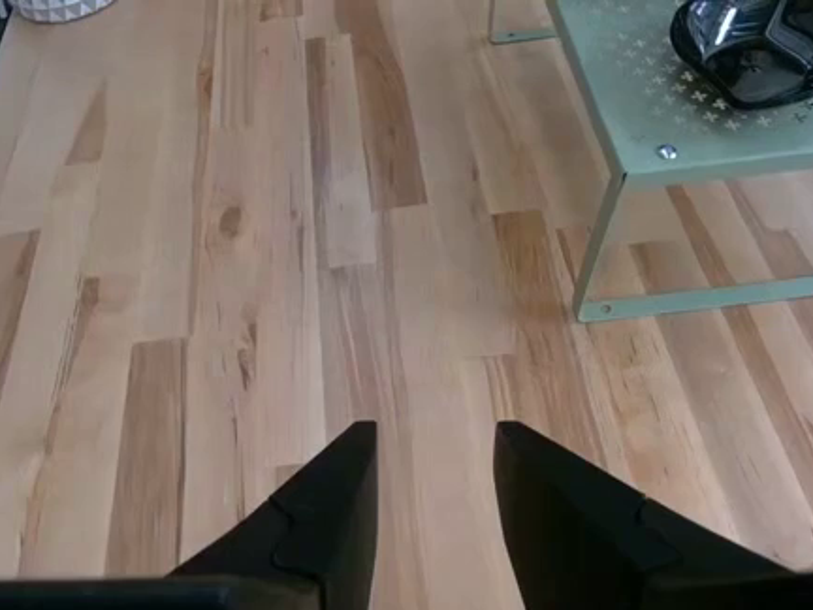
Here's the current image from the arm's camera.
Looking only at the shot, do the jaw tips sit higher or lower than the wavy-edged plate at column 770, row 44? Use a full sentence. The jaw tips are lower in the shot.
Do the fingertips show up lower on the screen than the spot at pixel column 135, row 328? Yes.
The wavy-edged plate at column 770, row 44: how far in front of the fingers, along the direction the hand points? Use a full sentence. In the pointing direction, the distance still to close between the jaws and the wavy-edged plate at column 770, row 44 is 22.5cm.
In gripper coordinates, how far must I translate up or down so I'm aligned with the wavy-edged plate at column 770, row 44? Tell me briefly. It's 8.6cm up in the gripper's frame.
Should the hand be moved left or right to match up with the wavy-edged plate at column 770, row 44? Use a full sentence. Relative to the end effector, the wavy-edged plate at column 770, row 44 falls on the right.
